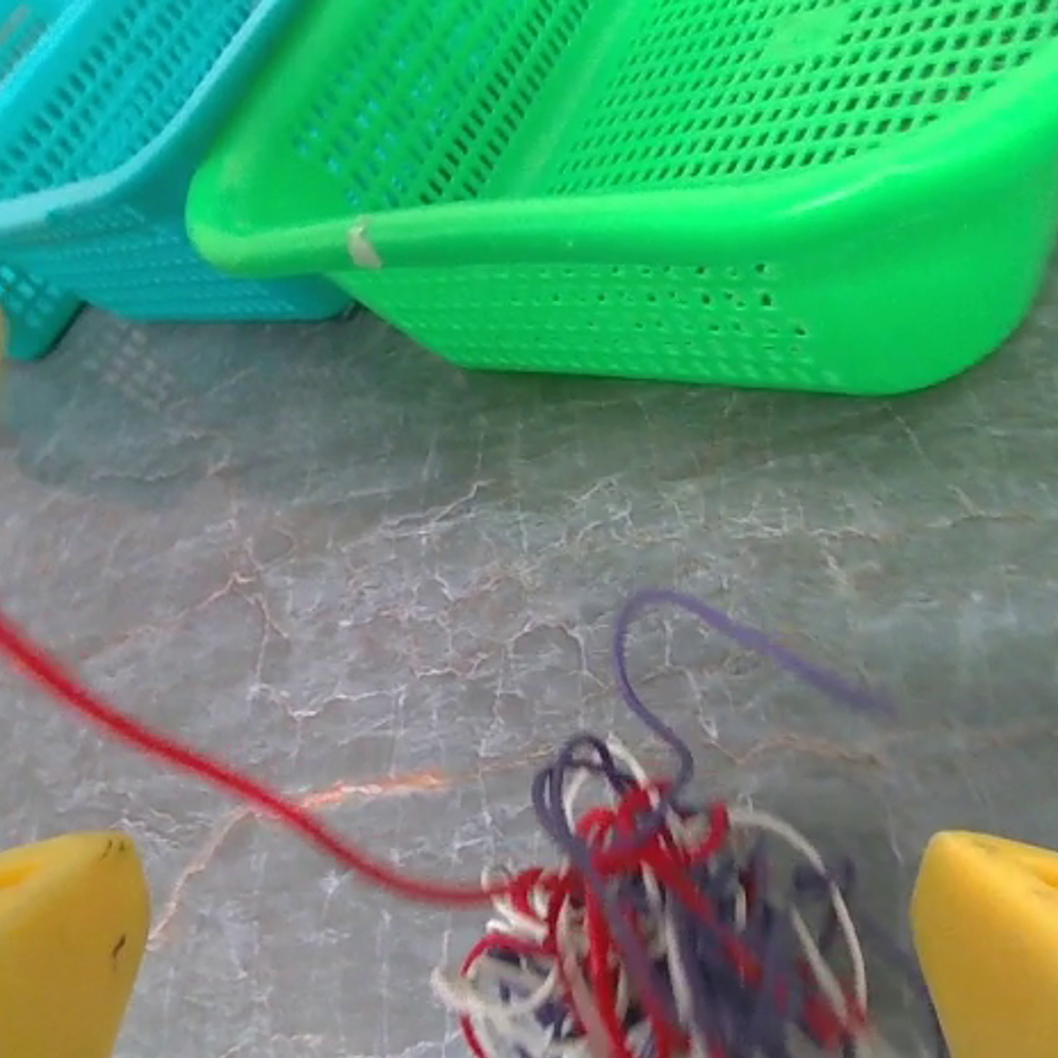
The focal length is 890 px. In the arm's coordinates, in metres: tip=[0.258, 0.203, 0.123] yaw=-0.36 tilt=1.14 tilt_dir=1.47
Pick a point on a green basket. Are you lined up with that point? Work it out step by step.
Green basket: pixel (808, 194)
Where the gripper would land if lowered vertically: (781, 994)
Error right in the image ~ 0.046 m
Error up in the image ~ 0.100 m
Image right, in the arm's axes = (cos(yaw), sin(yaw)) = (cos(-0.36), sin(-0.36)) = (0.936, -0.352)
Image up, in the arm's axes = (-sin(yaw), cos(yaw)) = (0.352, 0.936)
Move = error right * image right + error up * image up = 0.046 * (0.936, -0.352) + 0.100 * (0.352, 0.936) = (0.078, 0.077) m
New position = tip + move = (0.258, 0.203) + (0.078, 0.077) = (0.336, 0.280) m
Distance to move = sqrt(0.078**2 + 0.077**2) = 0.110 m
Lined up (within 0.02 m)? 0.110 >= 0.02, so no
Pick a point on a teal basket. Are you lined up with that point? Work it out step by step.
Teal basket: pixel (90, 188)
Where the gripper would land if lowered vertically: (781, 994)
Error right in the image ~ -0.156 m
Error up in the image ~ 0.234 m
Image right, in the arm's axes = (cos(yaw), sin(yaw)) = (cos(-0.36), sin(-0.36)) = (0.936, -0.352)
Image up, in the arm's axes = (-sin(yaw), cos(yaw)) = (0.352, 0.936)
Move = error right * image right + error up * image up = -0.156 * (0.936, -0.352) + 0.234 * (0.352, 0.936) = (-0.064, 0.274) m
New position = tip + move = (0.258, 0.203) + (-0.064, 0.274) = (0.194, 0.477) m
Distance to move = sqrt((-0.064)**2 + 0.274**2) = 0.281 m
Lined up (within 0.02 m)? 0.281 >= 0.02, so no
